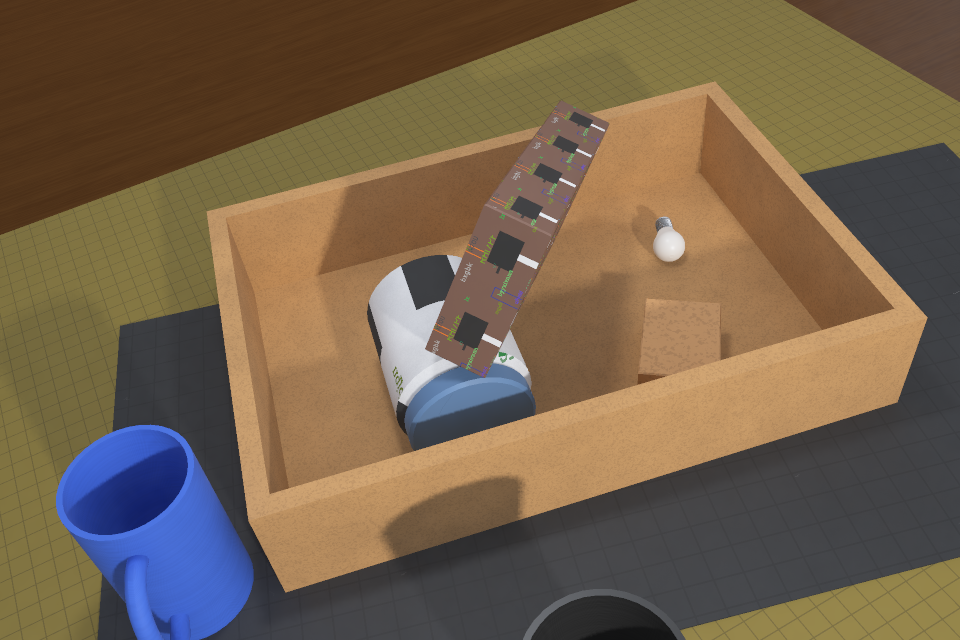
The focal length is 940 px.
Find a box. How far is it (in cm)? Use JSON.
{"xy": [678, 337], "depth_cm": 58.0}
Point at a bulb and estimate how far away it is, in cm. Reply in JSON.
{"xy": [667, 241], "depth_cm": 65.6}
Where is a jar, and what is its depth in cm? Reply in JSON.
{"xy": [431, 379], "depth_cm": 52.0}
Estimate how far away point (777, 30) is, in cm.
87.6
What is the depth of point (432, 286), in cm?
55.8
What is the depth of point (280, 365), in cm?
63.9
